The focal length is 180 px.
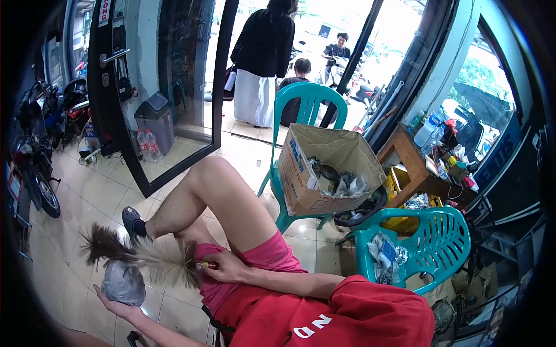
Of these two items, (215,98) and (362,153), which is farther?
(215,98)

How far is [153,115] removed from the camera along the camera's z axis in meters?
1.033

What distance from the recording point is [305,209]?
74.8cm

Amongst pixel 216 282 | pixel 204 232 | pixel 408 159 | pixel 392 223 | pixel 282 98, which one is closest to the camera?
pixel 216 282

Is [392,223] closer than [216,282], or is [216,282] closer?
[216,282]

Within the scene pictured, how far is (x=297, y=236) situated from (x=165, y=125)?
1.365 metres

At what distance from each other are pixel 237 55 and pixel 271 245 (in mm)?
1836

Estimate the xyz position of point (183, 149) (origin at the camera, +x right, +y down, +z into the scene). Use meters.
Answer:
(-0.908, -0.192, 1.467)

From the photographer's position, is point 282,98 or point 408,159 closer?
point 282,98

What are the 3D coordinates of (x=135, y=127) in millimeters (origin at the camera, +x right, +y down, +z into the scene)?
(-1403, -411, 1237)

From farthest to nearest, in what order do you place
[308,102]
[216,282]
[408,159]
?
[408,159] > [308,102] > [216,282]

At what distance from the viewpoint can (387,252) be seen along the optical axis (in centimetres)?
82.7

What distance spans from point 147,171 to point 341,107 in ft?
5.334

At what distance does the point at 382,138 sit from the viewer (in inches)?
55.49

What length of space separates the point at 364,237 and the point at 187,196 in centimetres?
93.6

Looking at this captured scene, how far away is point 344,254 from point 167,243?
1.227 m

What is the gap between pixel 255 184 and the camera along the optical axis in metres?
1.431

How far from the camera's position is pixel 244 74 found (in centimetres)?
157.6

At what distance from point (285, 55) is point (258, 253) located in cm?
179.3

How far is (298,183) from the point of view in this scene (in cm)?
68.4

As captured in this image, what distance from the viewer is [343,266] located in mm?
1125

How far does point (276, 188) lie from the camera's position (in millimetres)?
917

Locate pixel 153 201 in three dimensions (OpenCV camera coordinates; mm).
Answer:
(-940, 231, 1042)
